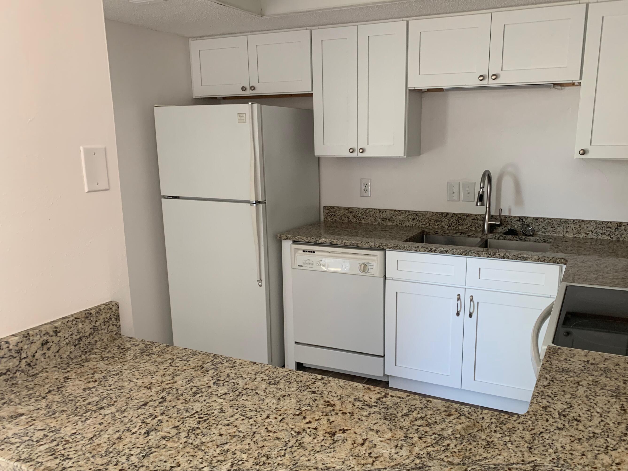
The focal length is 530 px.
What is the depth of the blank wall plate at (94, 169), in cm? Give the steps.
Endpoints: (92, 146), (97, 191)
Physical size ≈ 12.6 cm
Apparent size = √((97 − 92)² + (191 − 146)²) = 45 px
Distance from the camera = focal length × physical size ÷ apparent size = 530 × 12.6 ÷ 45 = 148.4 cm
